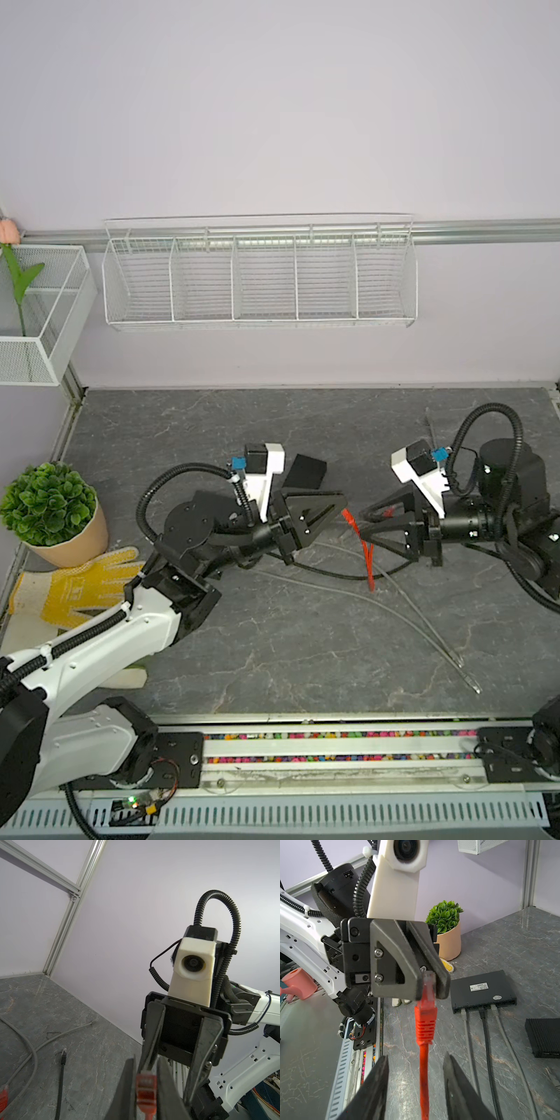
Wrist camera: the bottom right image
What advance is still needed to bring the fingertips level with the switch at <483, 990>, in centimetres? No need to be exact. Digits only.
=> 30
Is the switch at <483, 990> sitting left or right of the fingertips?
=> right
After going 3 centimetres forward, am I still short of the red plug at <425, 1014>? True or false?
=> False.
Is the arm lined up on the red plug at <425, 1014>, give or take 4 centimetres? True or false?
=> True.
